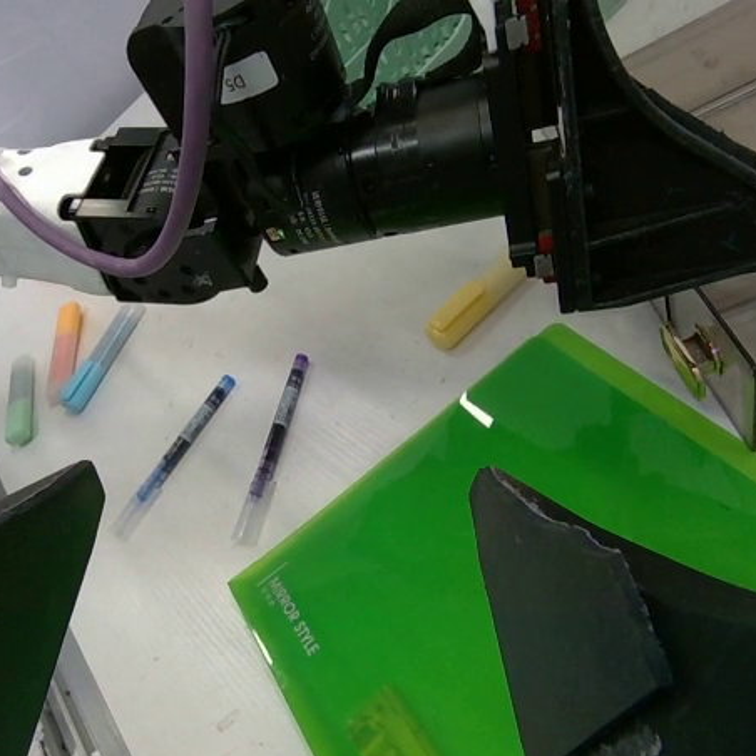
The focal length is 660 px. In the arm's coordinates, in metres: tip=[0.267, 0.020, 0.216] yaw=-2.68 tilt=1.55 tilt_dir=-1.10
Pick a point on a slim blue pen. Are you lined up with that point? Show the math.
Slim blue pen: pixel (183, 445)
Where the gripper would land if lowered vertically: (497, 695)
Gap right in the picture ≈ -0.199 m
Gap up in the picture ≈ 0.195 m
Picture right, in the arm's axes = (cos(yaw), sin(yaw)) = (cos(-2.68), sin(-2.68)) = (-0.895, -0.445)
Picture up, in the arm's axes = (-sin(yaw), cos(yaw)) = (0.445, -0.895)
Move = gap right × picture right + gap up × picture up = -0.199 × (-0.895, -0.445) + 0.195 × (0.445, -0.895) = (0.265, -0.086) m
Goal = tip + move = (0.267, 0.020) + (0.265, -0.086) = (0.532, -0.066) m
Distance to move = √(0.265² + (-0.086)²) = 0.279 m
Lined up (within 0.02 m)? 0.279 ≥ 0.02, so no
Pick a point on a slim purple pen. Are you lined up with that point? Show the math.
Slim purple pen: pixel (275, 439)
Where the gripper would land if lowered vertically: (497, 695)
Gap right in the picture ≈ -0.119 m
Gap up in the picture ≈ 0.174 m
Picture right, in the arm's axes = (cos(yaw), sin(yaw)) = (cos(-2.68), sin(-2.68)) = (-0.895, -0.445)
Picture up, in the arm's axes = (-sin(yaw), cos(yaw)) = (0.445, -0.895)
Move = gap right × picture right + gap up × picture up = -0.119 × (-0.895, -0.445) + 0.174 × (0.445, -0.895) = (0.184, -0.103) m
Goal = tip + move = (0.267, 0.020) + (0.184, -0.103) = (0.451, -0.083) m
Distance to move = √(0.184² + (-0.103)²) = 0.211 m
Lined up (within 0.02 m)? 0.211 ≥ 0.02, so no
